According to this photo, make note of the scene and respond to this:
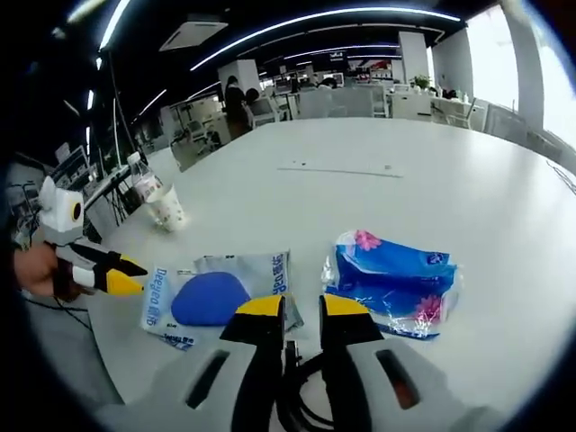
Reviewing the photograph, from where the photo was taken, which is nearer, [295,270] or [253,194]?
[295,270]

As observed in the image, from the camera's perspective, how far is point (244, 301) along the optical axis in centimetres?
18.3

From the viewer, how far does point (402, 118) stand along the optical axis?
2335mm

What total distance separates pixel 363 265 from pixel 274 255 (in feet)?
0.388

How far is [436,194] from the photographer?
0.925 feet

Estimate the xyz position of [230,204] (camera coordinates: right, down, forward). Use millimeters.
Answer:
(-140, -11, 380)

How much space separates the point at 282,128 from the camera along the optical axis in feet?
2.953

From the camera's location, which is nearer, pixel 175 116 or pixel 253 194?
pixel 253 194

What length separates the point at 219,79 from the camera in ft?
13.054

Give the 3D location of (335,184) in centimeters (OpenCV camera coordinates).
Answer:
(7.3, -4.9, 36.7)

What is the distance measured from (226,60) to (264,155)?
17.401 feet

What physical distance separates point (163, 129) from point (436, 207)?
18.421 feet

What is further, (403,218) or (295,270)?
(403,218)

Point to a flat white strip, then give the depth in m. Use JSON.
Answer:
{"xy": [339, 169], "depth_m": 0.415}

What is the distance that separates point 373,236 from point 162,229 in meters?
0.428

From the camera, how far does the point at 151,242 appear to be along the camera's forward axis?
1.064 ft

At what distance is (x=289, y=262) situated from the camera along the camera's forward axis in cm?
22.6

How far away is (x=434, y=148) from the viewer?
1.462 feet
